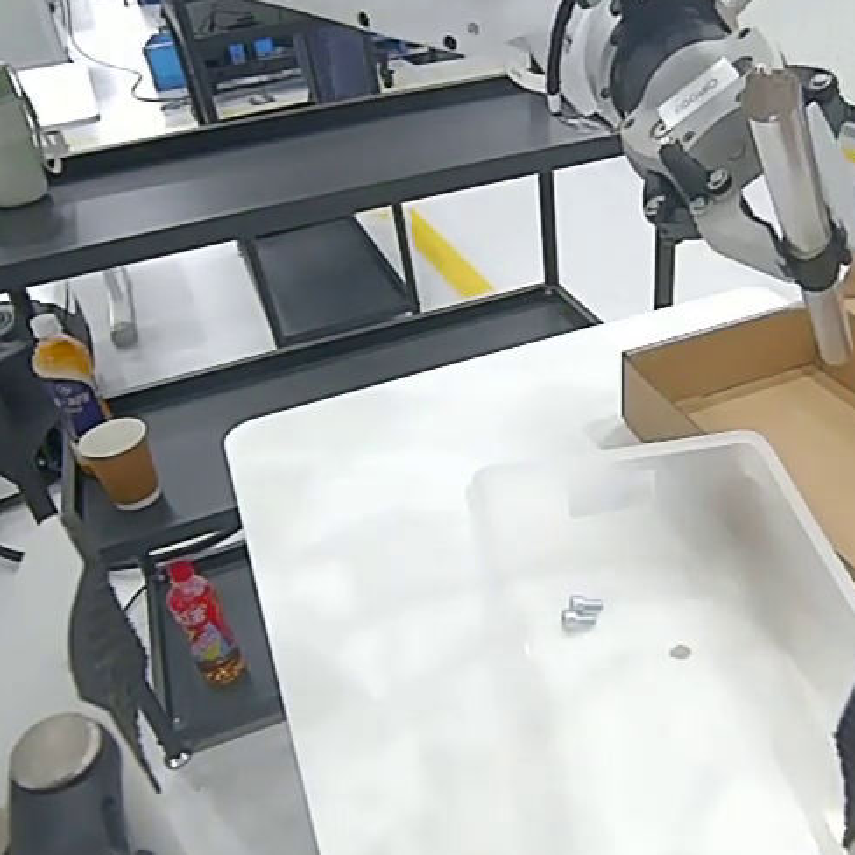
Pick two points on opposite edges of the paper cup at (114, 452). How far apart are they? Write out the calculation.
Physical size ≈ 11.9 cm
Edges: (107, 421), (127, 509)
Size in pixels = sqrt((127 - 107)^2 + (509 - 421)^2) = 90 px
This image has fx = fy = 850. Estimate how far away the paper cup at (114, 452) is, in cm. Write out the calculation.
Depth = focal length * physical size / size in pixels = 850 * 11.9 / 90 = 112.4 cm
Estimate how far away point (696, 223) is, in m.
0.38
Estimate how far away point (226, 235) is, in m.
0.91
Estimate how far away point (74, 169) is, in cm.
107.3
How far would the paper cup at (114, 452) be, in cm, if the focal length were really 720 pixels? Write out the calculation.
Depth = focal length * physical size / size in pixels = 720 * 11.9 / 90 = 95.2 cm
